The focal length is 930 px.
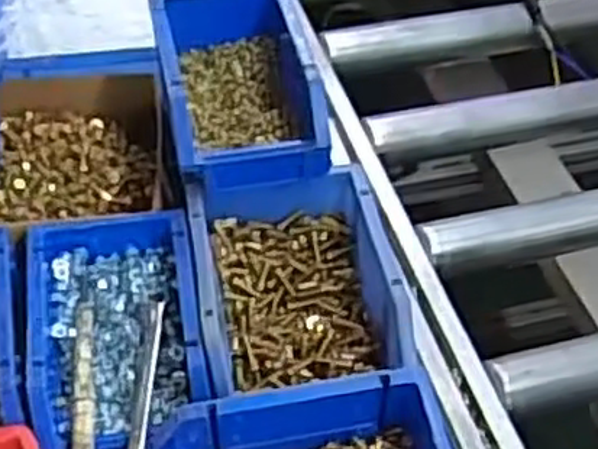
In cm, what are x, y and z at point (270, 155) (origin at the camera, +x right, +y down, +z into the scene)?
(-1.8, -4.3, 62.5)

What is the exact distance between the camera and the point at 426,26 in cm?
99.8

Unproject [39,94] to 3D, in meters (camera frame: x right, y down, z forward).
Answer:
(-0.200, -0.097, 0.753)

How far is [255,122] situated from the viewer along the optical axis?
67.5 cm

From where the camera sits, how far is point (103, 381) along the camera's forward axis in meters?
0.57

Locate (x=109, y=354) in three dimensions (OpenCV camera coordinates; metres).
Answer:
(-0.119, 0.083, 0.588)

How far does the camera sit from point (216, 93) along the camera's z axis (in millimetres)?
698

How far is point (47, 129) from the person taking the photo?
2.403ft

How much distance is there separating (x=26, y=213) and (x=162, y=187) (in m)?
0.10

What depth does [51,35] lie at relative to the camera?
0.81 metres

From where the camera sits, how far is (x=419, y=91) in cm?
142.0

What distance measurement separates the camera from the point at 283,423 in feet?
1.80

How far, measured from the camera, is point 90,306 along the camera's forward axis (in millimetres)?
600
